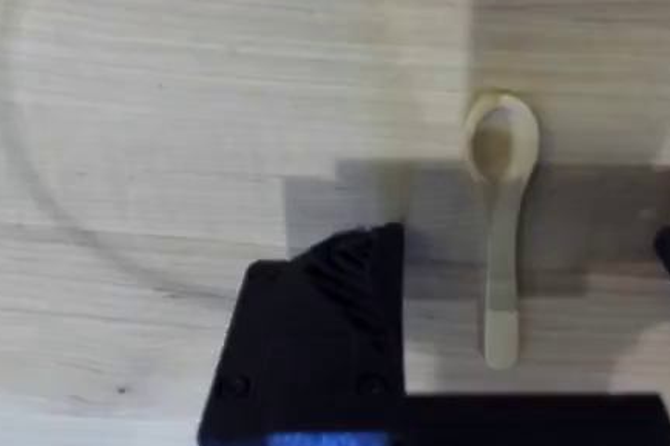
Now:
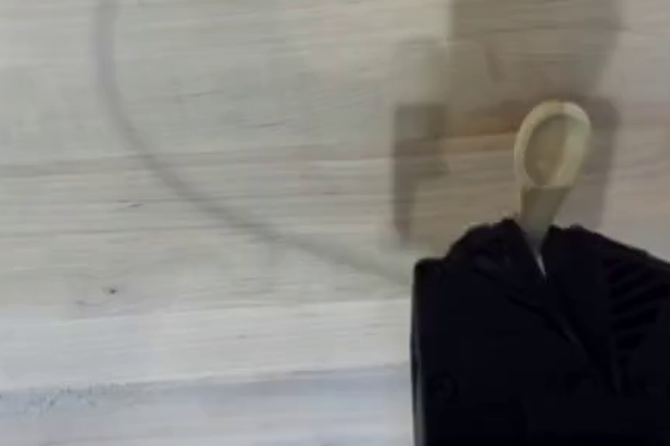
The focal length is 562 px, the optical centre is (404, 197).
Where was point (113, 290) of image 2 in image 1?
[121, 390]
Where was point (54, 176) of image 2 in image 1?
[68, 247]
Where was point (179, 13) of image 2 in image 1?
[283, 71]
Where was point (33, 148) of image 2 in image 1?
[44, 209]
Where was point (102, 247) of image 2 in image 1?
[115, 338]
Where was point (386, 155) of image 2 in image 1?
[510, 282]
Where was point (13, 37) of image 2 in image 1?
[42, 66]
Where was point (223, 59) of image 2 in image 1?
[327, 138]
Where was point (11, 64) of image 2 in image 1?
[34, 99]
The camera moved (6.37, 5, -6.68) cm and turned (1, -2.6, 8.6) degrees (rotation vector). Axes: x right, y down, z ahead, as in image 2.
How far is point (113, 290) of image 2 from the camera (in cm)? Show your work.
Match in image 1: (121, 390)
Lens distortion: small
Corrected for the turn = (121, 390) rotated by (-1, 2.6, -8.6) degrees = (182, 435)
Shift in y = 435 - 290 = 145 px
Pixels from centre = 435 - 197 = 238 px
Depth = (focal length * move down - pixels from centre * move ahead) / shift = (562 * 5 - 238 * (-6.68)) / 145 = (2810 - (-1589.84)) / 145 = 4399.84 / 145 = 30.3 cm
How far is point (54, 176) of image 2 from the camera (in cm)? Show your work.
Match in image 1: (68, 247)
Lens distortion: small
Corrected for the turn = (68, 247) rotated by (-1, 2.6, -8.6) degrees = (112, 302)
Shift in y = 302 - 176 = 126 px
Pixels from centre = 302 - 197 = 105 px
Depth = (focal length * move down - pixels from centre * move ahead) / shift = (562 * 5 - 105 * (-6.68)) / 126 = (2810 - (-701.4)) / 126 = 3511.4 / 126 = 27.9 cm
